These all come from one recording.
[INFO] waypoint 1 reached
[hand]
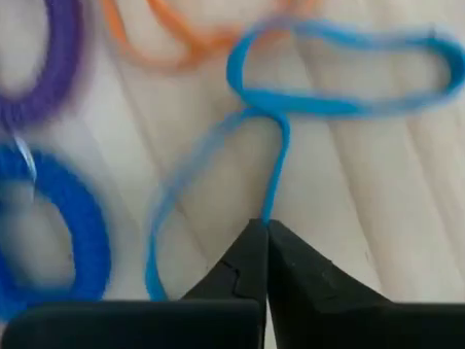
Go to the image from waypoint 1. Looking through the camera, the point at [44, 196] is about 3.9 inches away.
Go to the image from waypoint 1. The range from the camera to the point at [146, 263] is 4.3 inches.
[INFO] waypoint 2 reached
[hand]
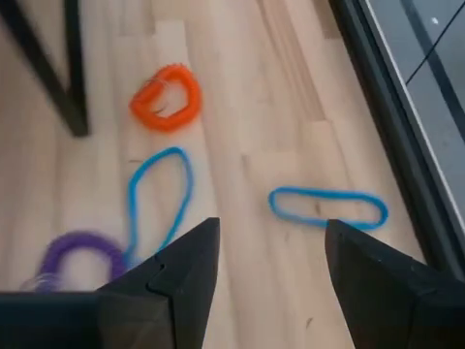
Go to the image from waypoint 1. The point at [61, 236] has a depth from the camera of 4.1 inches.
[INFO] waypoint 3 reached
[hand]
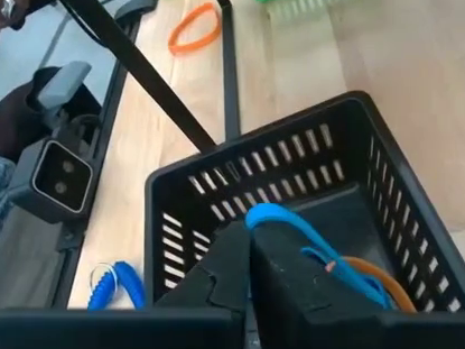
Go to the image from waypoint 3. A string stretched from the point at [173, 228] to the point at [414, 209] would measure 4.4 inches.
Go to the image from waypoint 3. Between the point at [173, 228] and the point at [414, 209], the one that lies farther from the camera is the point at [173, 228].
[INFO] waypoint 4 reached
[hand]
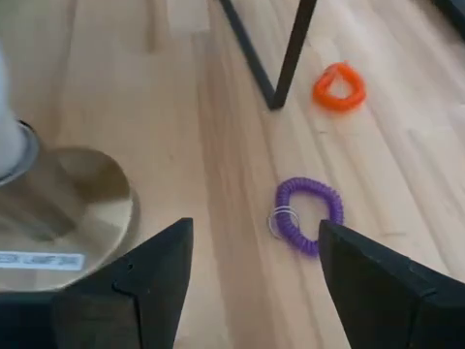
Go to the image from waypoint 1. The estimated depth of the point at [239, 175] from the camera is 4.2 inches.
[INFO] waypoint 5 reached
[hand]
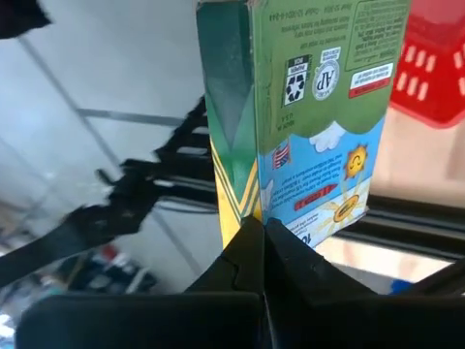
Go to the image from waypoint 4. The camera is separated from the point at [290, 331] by 6.9 inches.
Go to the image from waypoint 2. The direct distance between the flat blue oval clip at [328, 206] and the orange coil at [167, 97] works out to 5.3 inches.
